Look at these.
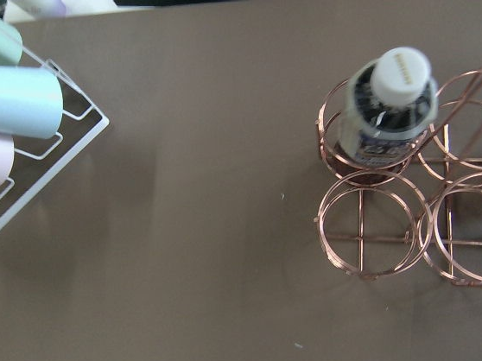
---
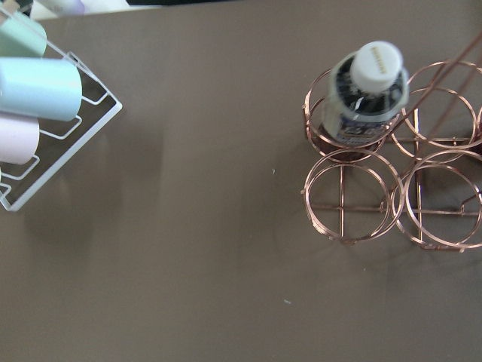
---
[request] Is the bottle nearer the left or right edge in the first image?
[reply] right
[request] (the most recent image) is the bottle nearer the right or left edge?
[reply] right
